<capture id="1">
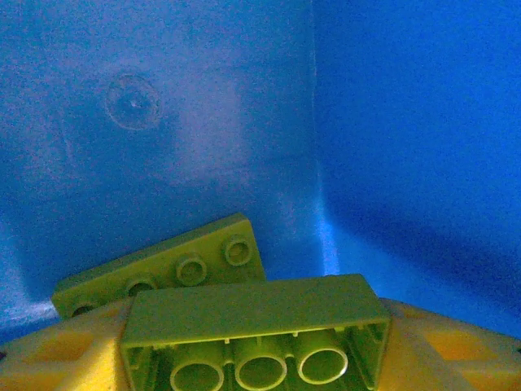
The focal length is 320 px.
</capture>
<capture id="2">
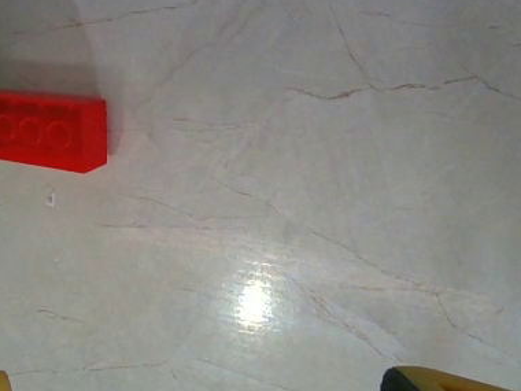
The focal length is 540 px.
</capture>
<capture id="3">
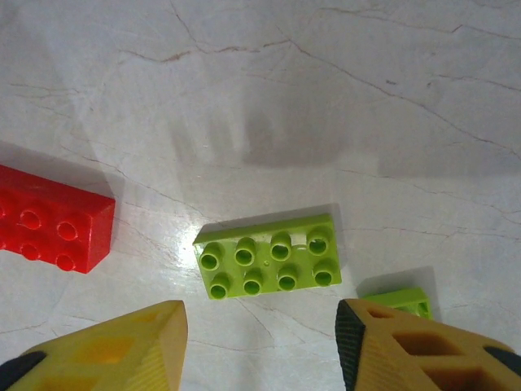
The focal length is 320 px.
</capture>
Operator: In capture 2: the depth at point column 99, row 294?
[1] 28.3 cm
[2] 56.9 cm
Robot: 1
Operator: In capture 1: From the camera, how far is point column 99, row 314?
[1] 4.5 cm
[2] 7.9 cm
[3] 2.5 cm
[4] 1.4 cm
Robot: 2
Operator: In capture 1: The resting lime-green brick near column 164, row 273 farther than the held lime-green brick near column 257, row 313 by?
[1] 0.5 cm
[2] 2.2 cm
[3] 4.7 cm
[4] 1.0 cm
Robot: 2
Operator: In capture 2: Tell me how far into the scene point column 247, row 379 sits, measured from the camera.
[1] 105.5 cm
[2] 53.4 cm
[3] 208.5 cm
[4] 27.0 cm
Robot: 4
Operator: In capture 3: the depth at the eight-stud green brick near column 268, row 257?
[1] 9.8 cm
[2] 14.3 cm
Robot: 2
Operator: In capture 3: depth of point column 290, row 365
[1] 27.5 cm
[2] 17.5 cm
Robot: 2
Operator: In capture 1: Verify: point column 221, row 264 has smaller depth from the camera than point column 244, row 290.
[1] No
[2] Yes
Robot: 1
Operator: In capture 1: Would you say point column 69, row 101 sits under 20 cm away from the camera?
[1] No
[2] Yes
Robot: 2
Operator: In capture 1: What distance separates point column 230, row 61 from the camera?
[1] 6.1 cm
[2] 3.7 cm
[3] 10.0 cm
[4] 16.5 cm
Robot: 3
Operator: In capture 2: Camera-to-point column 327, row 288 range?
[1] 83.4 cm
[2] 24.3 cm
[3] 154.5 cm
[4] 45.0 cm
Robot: 2
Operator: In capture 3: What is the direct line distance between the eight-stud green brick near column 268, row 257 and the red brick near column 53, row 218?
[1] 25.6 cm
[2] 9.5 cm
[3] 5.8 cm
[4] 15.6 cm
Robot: 2
